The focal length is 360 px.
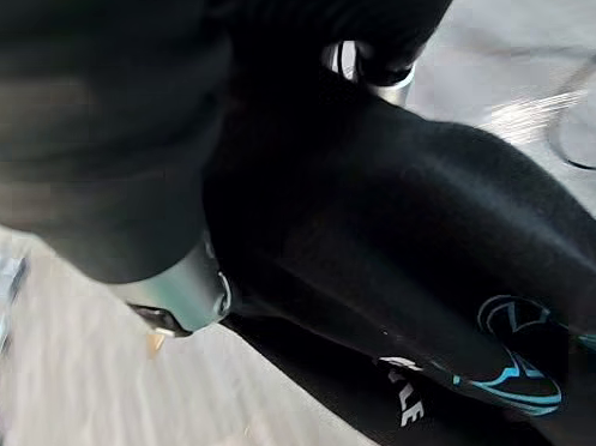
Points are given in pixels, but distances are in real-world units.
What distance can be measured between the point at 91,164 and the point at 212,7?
31mm

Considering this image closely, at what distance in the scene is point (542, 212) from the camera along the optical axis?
0.092 meters

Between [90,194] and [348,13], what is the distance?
6.1 cm

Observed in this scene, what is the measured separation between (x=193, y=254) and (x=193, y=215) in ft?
0.039

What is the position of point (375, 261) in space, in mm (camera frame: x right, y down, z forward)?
(18, 9, 86)

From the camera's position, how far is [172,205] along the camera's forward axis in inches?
2.87

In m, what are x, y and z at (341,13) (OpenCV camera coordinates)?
(0.008, -0.041, 0.077)

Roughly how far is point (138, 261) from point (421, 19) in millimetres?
80

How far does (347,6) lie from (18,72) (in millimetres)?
58

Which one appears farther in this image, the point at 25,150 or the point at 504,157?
the point at 504,157

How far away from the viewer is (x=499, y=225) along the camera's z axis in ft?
0.272

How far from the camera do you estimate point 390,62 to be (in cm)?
10.3

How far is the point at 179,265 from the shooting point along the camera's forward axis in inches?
3.31

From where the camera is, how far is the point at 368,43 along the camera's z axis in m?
0.091

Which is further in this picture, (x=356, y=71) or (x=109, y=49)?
(x=356, y=71)

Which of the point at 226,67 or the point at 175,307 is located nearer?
the point at 226,67

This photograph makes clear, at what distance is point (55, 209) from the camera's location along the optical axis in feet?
0.210

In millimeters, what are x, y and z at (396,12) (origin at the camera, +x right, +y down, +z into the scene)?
(20, -42, 79)

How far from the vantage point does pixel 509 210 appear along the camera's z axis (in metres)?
0.085

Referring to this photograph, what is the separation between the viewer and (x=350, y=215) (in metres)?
0.086
